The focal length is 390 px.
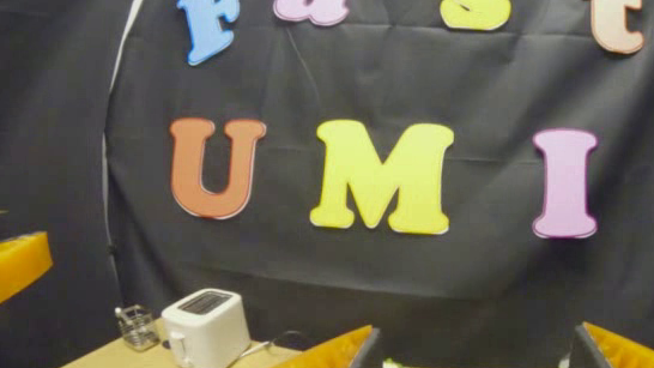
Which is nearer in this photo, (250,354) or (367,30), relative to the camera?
(250,354)

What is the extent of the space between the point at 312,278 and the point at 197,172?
45.6 centimetres

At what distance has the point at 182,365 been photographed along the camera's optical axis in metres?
0.735

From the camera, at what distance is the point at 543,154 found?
32.81 inches

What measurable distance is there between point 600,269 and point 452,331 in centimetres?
43.7

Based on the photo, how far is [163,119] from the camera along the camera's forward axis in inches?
41.76

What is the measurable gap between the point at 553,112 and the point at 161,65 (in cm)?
113.1

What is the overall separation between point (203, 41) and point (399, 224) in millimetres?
832

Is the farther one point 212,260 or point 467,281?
point 212,260

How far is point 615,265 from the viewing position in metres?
0.760

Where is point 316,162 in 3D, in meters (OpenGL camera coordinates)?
(-0.029, 0.064, -1.033)

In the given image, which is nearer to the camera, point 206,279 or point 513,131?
point 513,131

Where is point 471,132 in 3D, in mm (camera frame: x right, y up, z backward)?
(357, 149, -907)

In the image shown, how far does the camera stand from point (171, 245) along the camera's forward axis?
1.077m

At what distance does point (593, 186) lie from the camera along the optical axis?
0.778 metres

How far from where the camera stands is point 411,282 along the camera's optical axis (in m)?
0.928

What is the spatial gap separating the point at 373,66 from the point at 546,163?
54.6cm

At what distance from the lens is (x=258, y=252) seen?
102.9 cm

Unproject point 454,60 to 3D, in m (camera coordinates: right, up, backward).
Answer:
(0.315, 0.372, -0.923)

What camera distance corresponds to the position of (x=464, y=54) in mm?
915

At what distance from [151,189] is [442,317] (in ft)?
3.010
